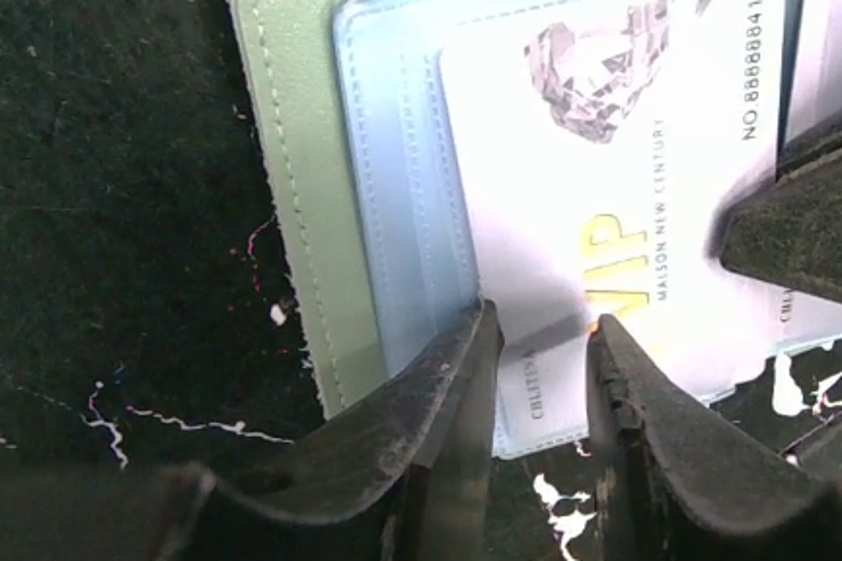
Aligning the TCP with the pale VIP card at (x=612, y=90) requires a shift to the right.
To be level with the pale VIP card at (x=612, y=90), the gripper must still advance 22 mm.
